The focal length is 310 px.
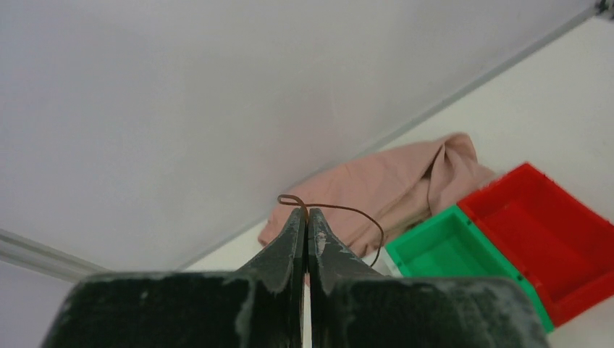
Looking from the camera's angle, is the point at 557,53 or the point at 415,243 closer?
the point at 415,243

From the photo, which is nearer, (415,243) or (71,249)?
(415,243)

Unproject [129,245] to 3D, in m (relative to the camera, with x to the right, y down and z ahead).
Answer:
(-0.357, 0.138, 0.610)

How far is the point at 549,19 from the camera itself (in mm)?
651

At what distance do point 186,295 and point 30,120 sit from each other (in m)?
0.525

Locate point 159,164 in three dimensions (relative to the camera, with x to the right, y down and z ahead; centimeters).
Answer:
(-25.5, -1.8, 52.1)

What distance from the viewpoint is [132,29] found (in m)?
0.386

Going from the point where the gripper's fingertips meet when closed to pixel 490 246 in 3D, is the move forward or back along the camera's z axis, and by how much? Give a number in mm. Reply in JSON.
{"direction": "forward", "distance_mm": 256}

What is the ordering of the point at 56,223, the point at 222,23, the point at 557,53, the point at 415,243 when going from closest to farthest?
the point at 222,23 → the point at 415,243 → the point at 56,223 → the point at 557,53

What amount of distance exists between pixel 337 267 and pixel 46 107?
49.3cm

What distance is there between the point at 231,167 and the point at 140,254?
10.69 inches

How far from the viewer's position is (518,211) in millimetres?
486

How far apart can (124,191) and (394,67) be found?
1.726 ft

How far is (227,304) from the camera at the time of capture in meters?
0.031

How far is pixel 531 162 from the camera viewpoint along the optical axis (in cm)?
52.4

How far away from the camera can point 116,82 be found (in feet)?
1.370

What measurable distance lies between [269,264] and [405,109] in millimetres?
633

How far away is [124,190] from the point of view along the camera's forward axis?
1.730 ft

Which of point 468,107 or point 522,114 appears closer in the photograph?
point 522,114

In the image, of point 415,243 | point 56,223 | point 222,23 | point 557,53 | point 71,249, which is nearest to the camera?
point 222,23

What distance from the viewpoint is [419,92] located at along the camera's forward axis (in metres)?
0.643

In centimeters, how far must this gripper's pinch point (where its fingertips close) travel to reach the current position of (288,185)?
52.5

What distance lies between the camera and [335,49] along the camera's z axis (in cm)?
51.0

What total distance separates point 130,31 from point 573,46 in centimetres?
79.1

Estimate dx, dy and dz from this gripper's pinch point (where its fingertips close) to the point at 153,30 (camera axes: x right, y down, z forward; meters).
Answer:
(-0.201, -0.202, 0.246)

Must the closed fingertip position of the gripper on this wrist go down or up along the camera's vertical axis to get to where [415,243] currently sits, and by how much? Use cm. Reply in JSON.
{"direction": "down", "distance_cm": 8.3}

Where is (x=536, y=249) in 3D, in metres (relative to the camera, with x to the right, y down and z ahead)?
(0.325, 0.108, 0.447)
